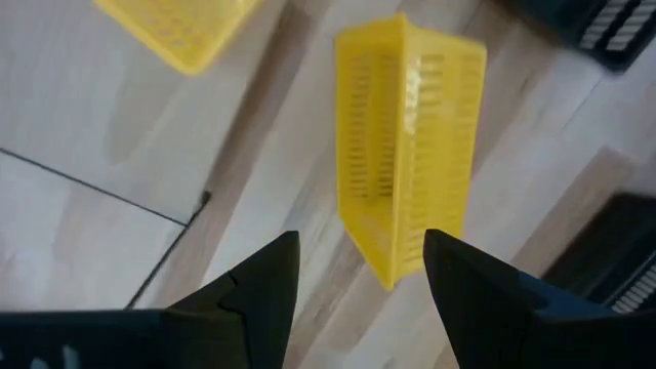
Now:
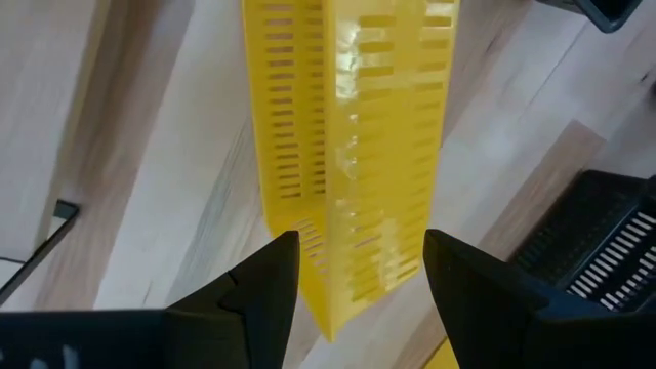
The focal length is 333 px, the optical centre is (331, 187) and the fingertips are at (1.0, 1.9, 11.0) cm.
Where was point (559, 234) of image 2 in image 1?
[596, 246]
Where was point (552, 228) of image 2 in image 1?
[589, 241]
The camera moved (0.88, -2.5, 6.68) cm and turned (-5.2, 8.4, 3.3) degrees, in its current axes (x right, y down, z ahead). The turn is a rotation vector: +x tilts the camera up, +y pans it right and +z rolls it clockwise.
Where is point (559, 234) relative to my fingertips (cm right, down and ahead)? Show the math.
Same point in image 1: (596, 246)
Lens distortion: small
With the camera's turn undone = (596, 246) rotated by (5.2, -8.4, -3.3) degrees = (524, 199)
Shift in x = 524 - 559 = -35 px
Pixels from centre = 524 - 331 = 193 px
Depth = (focal length * move right - pixels from centre * move ahead) / shift = (333 * 0.88 - 193 * 6.68) / (-35) = (293.04 - 1289.24) / (-35) = -996.2 / (-35) = 28.5 cm
Right of the camera ~ 19.8 cm
Down from the camera ~ 4.0 cm
From the fingertips = (right, down, depth) - fingertips = (19.8, 4.0, 28.5) - (1.0, 1.9, 11.0) = (18.8, 2.1, 17.5) cm
If I closed now, would that point be between the fingertips? no
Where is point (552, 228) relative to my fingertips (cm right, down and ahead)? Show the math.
Same point in image 1: (589, 241)
Lens distortion: small
With the camera's turn undone = (589, 241) rotated by (5.2, -8.4, -3.3) degrees = (518, 195)
Shift in x = 518 - 552 = -34 px
Pixels from centre = 518 - 331 = 187 px
Depth = (focal length * move right - pixels from centre * move ahead) / shift = (333 * 0.88 - 187 * 6.68) / (-34) = (293.04 - 1249.16) / (-34) = -956.12 / (-34) = 28.1 cm
Right of the camera ~ 19.0 cm
Down from the camera ~ 3.4 cm
From the fingertips = (right, down, depth) - fingertips = (19.0, 3.4, 28.1) - (1.0, 1.9, 11.0) = (18.0, 1.5, 17.1) cm
If I closed now, would that point be between the fingertips? no
